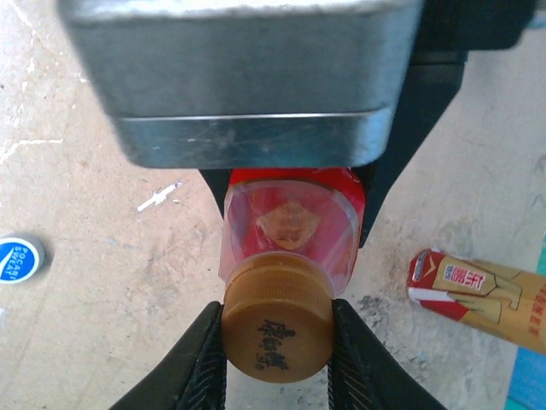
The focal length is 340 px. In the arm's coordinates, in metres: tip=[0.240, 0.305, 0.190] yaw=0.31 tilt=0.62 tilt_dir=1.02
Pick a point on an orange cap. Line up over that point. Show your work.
Orange cap: pixel (277, 329)
Spot straight below the gripper: (278, 317)
Gap right in the image ≈ -0.007 m
Gap up in the image ≈ 0.004 m
Image right, in the arm's axes = (cos(yaw), sin(yaw)) = (cos(0.31), sin(0.31)) = (0.952, 0.305)
Image up, in the arm's axes = (-sin(yaw), cos(yaw)) = (-0.305, 0.952)
Move = gap right · image right + gap up · image up = -0.007 · (0.952, 0.305) + 0.004 · (-0.305, 0.952) = (-0.008, 0.002) m
New position = tip + move = (0.240, 0.305) + (-0.008, 0.002) = (0.232, 0.307) m
Length of the move = √((-0.008)² + 0.002²) = 0.008 m
Lined up already (within 0.02 m)? 0.008 < 0.02, so yes
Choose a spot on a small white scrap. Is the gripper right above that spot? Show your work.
Small white scrap: pixel (158, 198)
Spot straight below the gripper: (278, 317)
Gap right in the image ≈ -0.004 m
Gap up in the image ≈ 0.022 m
Image right, in the arm's axes = (cos(yaw), sin(yaw)) = (cos(0.31), sin(0.31)) = (0.952, 0.305)
Image up, in the arm's axes = (-sin(yaw), cos(yaw)) = (-0.305, 0.952)
Move = gap right · image right + gap up · image up = -0.004 · (0.952, 0.305) + 0.022 · (-0.305, 0.952) = (-0.011, 0.020) m
New position = tip + move = (0.240, 0.305) + (-0.011, 0.020) = (0.229, 0.325) m
Length of the move = √((-0.011)² + 0.020²) = 0.023 m
Lined up (within 0.02 m)? 0.023 ≥ 0.02, so no
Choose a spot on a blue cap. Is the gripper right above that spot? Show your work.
Blue cap: pixel (15, 258)
Spot straight below the gripper: (278, 317)
Gap right in the image ≈ -0.094 m
Gap up in the image ≈ -0.010 m, after correcting for the viewing angle (in raw pixels, the point is above the landing spot)
Image right, in the arm's axes = (cos(yaw), sin(yaw)) = (cos(0.31), sin(0.31)) = (0.952, 0.305)
Image up, in the arm's axes = (-sin(yaw), cos(yaw)) = (-0.305, 0.952)
Move = gap right · image right + gap up · image up = -0.094 · (0.952, 0.305) + (-0.010) · (-0.305, 0.952) = (-0.086, -0.038) m
New position = tip + move = (0.240, 0.305) + (-0.086, -0.038) = (0.154, 0.267) m
Length of the move = √((-0.086)² + (-0.038)²) = 0.094 m
Lined up (within 0.02 m)? 0.094 ≥ 0.02, so no
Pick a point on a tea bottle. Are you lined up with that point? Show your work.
Tea bottle: pixel (486, 295)
Spot straight below the gripper: (278, 317)
Gap right in the image ≈ 0.258 m
Gap up in the image ≈ -0.072 m, after correcting for the viewing angle (in raw pixels, the point is above the landing spot)
Image right, in the arm's axes = (cos(yaw), sin(yaw)) = (cos(0.31), sin(0.31)) = (0.952, 0.305)
Image up, in the arm's axes = (-sin(yaw), cos(yaw)) = (-0.305, 0.952)
Move = gap right · image right + gap up · image up = 0.258 · (0.952, 0.305) + (-0.072) · (-0.305, 0.952) = (0.268, 0.010) m
New position = tip + move = (0.240, 0.305) + (0.268, 0.010) = (0.508, 0.315) m
Length of the move = √(0.268² + 0.010²) = 0.268 m
Lined up (within 0.02 m)? 0.268 ≥ 0.02, so no
